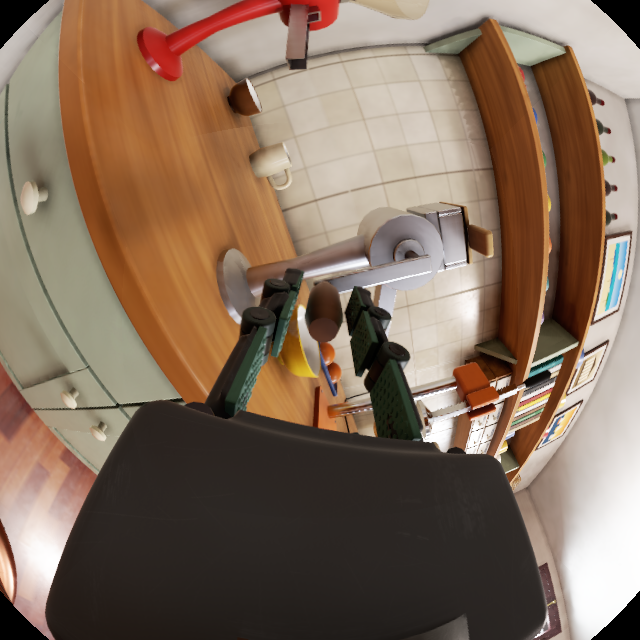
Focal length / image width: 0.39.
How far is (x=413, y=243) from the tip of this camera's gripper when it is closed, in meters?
0.118

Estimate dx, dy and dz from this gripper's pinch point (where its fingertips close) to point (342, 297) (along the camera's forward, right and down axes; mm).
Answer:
(629, 68, -61)

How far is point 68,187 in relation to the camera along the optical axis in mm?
122

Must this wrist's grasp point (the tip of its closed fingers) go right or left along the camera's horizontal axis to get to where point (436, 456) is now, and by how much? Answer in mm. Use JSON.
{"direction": "right", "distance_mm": 24}

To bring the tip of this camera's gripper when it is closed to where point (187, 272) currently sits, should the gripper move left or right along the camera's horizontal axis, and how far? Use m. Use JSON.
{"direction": "left", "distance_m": 0.125}

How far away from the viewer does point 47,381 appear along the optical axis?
0.852 feet

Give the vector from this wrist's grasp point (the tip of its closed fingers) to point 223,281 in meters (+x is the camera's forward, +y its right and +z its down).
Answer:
(0.088, -0.108, -0.032)

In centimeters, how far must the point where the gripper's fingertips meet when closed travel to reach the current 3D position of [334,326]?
2.4

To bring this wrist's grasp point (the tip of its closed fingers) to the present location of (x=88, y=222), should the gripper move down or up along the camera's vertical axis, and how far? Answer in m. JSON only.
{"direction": "up", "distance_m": 0.062}

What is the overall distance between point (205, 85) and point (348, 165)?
0.430 metres

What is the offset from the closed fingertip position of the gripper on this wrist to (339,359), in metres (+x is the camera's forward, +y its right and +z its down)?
(0.750, 0.069, 0.156)

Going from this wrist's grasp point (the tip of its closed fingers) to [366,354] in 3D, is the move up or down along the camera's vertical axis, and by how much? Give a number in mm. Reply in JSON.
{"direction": "down", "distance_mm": 28}

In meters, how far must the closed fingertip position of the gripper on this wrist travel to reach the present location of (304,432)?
0.123

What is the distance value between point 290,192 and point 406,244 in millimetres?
535

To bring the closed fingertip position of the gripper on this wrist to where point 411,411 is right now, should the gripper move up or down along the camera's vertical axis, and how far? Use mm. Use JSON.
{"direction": "down", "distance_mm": 44}

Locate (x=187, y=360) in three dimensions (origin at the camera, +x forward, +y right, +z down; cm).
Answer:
(18.3, -10.7, 3.3)

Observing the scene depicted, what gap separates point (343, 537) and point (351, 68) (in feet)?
2.779

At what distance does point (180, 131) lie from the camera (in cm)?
20.9

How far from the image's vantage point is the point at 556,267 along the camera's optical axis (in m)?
0.697

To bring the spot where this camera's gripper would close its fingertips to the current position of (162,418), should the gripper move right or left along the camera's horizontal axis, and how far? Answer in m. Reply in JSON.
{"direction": "left", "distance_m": 0.032}
